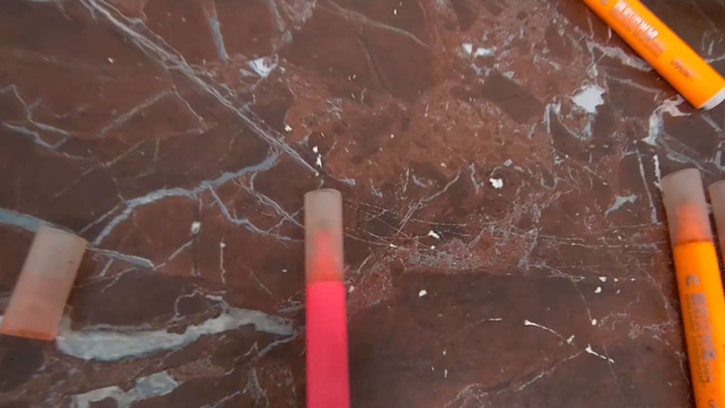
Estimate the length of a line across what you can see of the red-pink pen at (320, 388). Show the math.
True size ≈ 1.5 cm
Endpoints: (306, 389), (348, 387)
Apparent size = √((348 − 306)² + (389 − 387)²) = 42 px
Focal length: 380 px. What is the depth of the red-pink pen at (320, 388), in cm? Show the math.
Depth = focal length × true size / apparent size = 380 × 1.5 / 42 = 13.6 cm
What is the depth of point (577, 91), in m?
0.21
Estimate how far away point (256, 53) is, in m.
0.18
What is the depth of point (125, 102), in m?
0.17
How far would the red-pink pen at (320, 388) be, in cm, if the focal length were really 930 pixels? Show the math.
Depth = focal length × true size / apparent size = 930 × 1.5 / 42 = 33.2 cm
